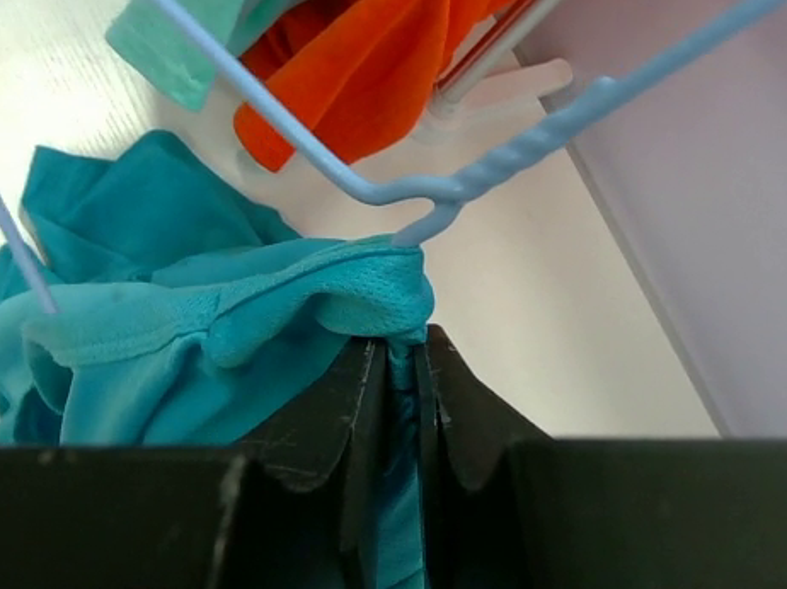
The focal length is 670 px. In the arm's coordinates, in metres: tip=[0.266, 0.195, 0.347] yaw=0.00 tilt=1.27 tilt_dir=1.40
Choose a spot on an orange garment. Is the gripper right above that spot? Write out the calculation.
Orange garment: at (355, 58)
Spot straight below the gripper: (149, 441)
Error right in the image ≈ 0.038 m
Error up in the image ≈ 0.165 m
Image right, in the arm's axes = (cos(yaw), sin(yaw)) = (cos(0.00), sin(0.00)) = (1.000, 0.000)
Image up, in the arm's axes = (-sin(yaw), cos(yaw)) = (0.000, 1.000)
Move = error right · image right + error up · image up = 0.038 · (1.000, 0.000) + 0.165 · (0.000, 1.000) = (0.038, 0.165) m
Goal = tip + move = (0.266, 0.195) + (0.038, 0.165) = (0.304, 0.360) m
Distance to move = √(0.038² + 0.165²) = 0.169 m
Lined up (within 0.02 m)? 0.169 ≥ 0.02, so no
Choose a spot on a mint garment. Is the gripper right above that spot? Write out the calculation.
Mint garment: at (203, 314)
Spot straight below the gripper: (149, 441)
Error right in the image ≈ -0.041 m, ignoring height (the point only appears right of the landing spot because of the viewpoint)
Error up in the image ≈ 0.003 m
Image right, in the arm's axes = (cos(yaw), sin(yaw)) = (cos(0.00), sin(0.00)) = (1.000, 0.000)
Image up, in the arm's axes = (-sin(yaw), cos(yaw)) = (0.000, 1.000)
Move = error right · image right + error up · image up = -0.041 · (1.000, 0.000) + 0.003 · (0.000, 1.000) = (-0.041, 0.003) m
Goal = tip + move = (0.266, 0.195) + (-0.041, 0.003) = (0.225, 0.198) m
Distance to move = √((-0.041)² + 0.003²) = 0.041 m
Lined up (within 0.02 m)? 0.041 ≥ 0.02, so no
